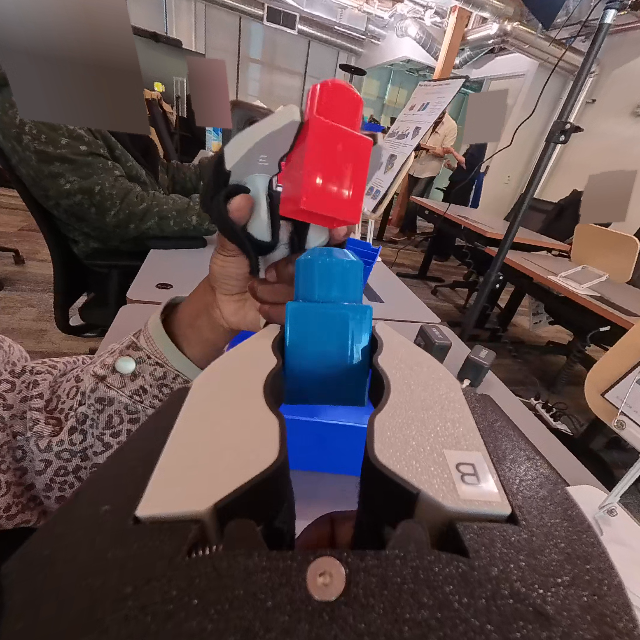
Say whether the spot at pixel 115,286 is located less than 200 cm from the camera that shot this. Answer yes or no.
Yes.
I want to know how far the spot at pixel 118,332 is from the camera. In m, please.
It's about 0.584 m away.
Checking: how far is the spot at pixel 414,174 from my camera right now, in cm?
The camera is 449.6 cm from the spot at pixel 414,174.
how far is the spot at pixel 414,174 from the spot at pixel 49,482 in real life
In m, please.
Estimated: 4.888 m.
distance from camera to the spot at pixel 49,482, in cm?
It's about 29.4 cm away.
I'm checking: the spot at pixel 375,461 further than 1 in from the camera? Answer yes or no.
Yes.
